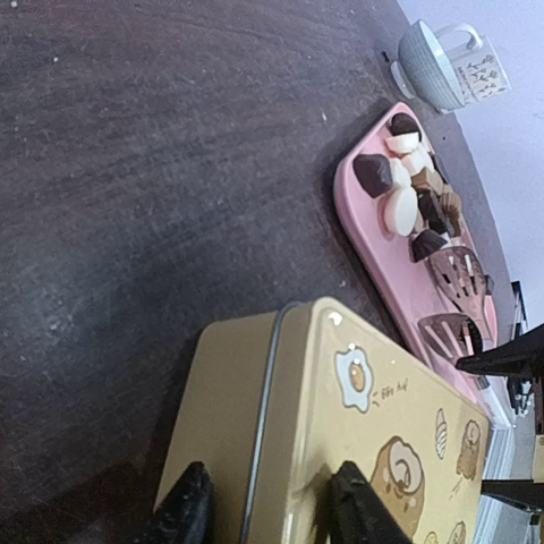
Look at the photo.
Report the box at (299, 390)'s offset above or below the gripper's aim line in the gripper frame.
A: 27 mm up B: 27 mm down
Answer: A
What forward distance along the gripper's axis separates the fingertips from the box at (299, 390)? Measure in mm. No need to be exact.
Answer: 7 mm
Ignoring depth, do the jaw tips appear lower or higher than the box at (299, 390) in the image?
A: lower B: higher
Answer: A
